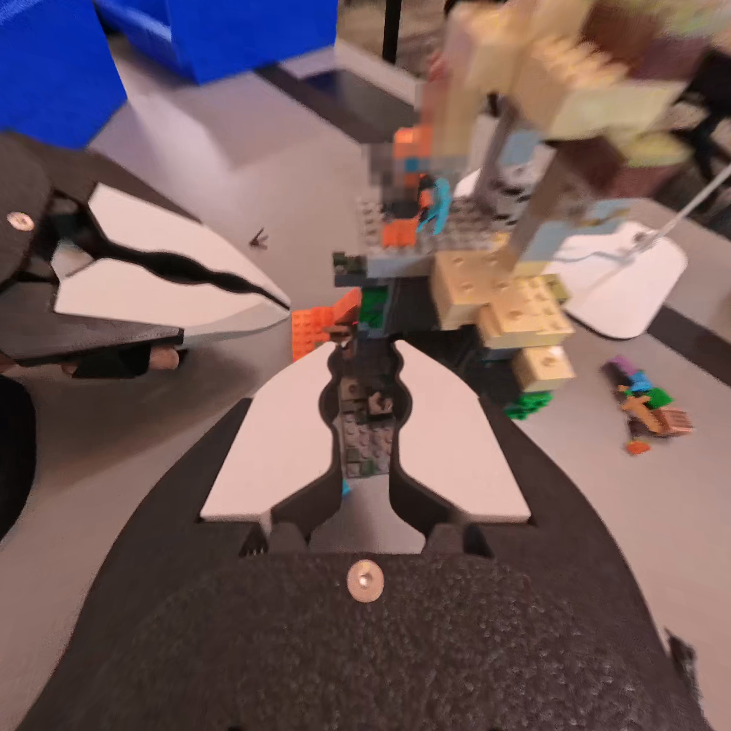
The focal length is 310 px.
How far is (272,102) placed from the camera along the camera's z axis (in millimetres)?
415

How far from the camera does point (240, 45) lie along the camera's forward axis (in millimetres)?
426

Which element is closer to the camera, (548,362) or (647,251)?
(548,362)

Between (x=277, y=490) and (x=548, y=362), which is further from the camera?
(x=548, y=362)

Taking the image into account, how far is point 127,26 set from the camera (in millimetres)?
426

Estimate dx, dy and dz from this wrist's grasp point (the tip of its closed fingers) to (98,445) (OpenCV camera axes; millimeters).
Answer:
(-164, 57, 44)

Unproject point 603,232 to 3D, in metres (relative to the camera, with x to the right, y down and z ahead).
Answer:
(0.083, -0.046, 0.107)

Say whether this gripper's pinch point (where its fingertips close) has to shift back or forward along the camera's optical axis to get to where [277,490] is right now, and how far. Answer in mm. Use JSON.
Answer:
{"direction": "back", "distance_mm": 77}

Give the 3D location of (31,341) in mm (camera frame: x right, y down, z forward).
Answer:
(-114, -8, 105)

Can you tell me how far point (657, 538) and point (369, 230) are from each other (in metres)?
0.241

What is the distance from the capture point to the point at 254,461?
0.074m

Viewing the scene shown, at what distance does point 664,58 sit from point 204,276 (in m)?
0.174

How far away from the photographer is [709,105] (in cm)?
135.5

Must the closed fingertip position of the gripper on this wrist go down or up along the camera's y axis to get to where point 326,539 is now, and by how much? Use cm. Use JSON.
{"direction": "down", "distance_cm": 10.5}

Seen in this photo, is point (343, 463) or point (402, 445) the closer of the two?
point (402, 445)

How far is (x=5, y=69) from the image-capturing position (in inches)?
9.89

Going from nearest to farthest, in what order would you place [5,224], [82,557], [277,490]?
[277,490], [5,224], [82,557]

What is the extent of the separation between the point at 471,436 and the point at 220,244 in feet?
0.478

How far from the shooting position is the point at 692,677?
0.150 meters

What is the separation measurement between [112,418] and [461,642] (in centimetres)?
23.3

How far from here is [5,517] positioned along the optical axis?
16.2cm

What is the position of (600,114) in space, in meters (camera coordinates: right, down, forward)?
(0.067, -0.072, 0.087)

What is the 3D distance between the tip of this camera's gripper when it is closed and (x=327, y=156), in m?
0.323

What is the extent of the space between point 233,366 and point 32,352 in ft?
0.385

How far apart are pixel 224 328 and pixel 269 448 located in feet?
0.284

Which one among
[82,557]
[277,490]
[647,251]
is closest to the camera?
[277,490]

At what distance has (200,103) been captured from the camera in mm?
402
